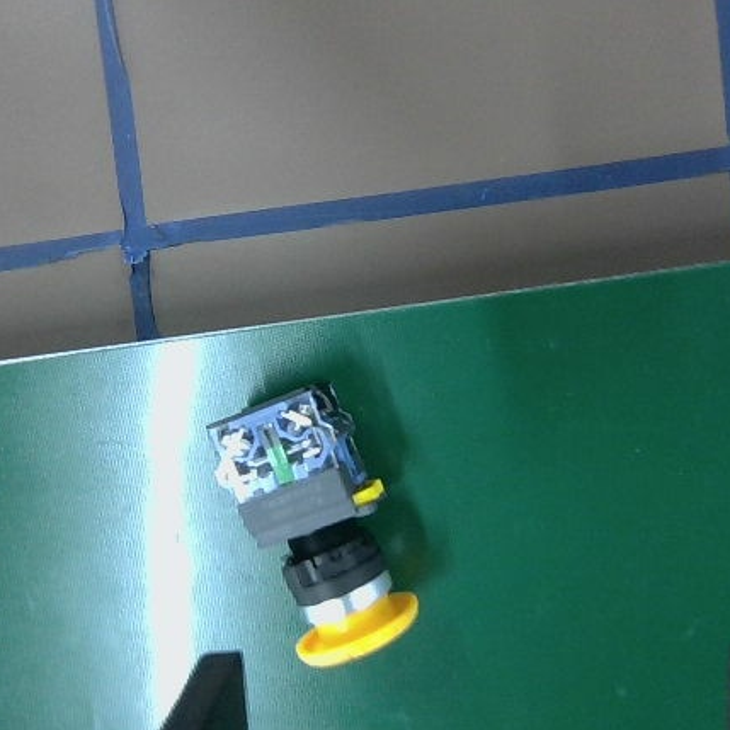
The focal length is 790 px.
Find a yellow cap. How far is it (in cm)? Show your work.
Location: (329, 644)
Edges: (301, 659), (418, 606)
Size in pixels = √((418 - 301)² + (659 - 606)²) = 128 px
Actual size ≈ 3.8 cm
Distance from the camera = focal length · actual size / size in pixels = 790 · 3.8 / 128 = 23.5 cm
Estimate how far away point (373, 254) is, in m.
0.313
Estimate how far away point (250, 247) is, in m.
0.317
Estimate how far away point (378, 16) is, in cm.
30.7
